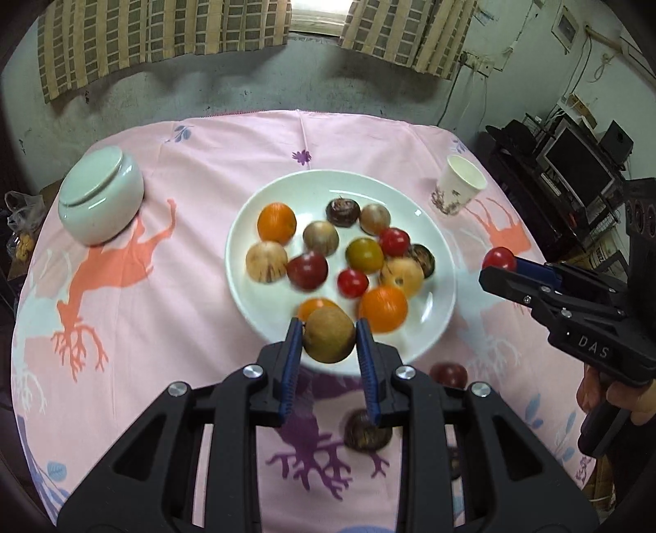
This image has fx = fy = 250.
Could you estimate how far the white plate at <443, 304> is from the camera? 0.257 metres.
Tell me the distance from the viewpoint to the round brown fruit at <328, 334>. 0.111 metres.
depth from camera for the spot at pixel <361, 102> 0.885 metres.
